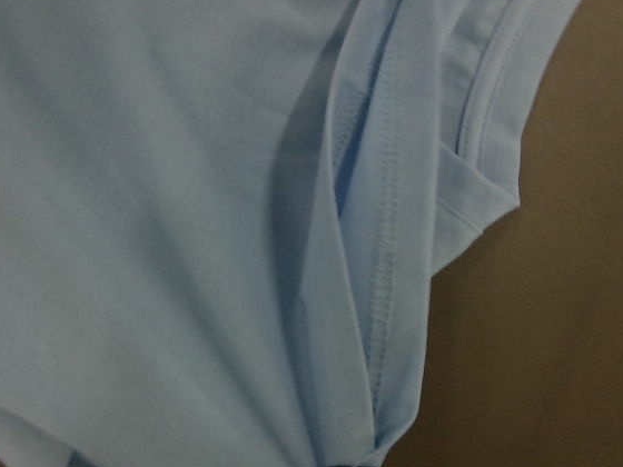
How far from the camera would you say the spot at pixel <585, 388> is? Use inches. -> 7.6
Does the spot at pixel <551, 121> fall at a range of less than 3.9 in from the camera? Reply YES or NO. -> NO
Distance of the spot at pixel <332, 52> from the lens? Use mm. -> 189
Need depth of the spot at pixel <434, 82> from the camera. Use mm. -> 191
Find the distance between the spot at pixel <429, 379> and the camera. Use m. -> 0.186
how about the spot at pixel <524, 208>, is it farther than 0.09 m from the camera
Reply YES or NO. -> YES
